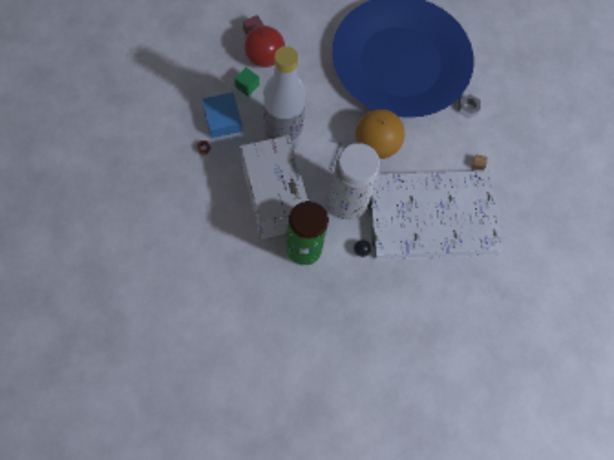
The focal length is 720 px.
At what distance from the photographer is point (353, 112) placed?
1.15 metres

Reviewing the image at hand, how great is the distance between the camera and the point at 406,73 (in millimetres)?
1176

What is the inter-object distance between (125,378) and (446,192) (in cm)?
53.9

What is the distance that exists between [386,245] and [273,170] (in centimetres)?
19.9

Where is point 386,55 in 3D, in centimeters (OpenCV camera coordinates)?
(13.3, -29.2, 118.6)

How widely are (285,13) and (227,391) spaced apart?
63.2cm

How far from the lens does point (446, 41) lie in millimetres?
1193

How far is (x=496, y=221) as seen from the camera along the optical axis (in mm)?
1075

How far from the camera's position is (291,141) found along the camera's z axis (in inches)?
42.86

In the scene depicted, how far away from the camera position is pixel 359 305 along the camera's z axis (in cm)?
104.9

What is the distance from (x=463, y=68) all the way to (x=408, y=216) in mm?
285

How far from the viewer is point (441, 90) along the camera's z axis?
1162mm

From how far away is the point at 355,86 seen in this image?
1149mm

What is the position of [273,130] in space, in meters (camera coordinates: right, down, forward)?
(-0.050, -0.148, 1.057)

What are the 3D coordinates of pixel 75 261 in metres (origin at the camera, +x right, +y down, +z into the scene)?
(-0.336, 0.046, 1.049)

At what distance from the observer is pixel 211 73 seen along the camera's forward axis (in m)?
1.16
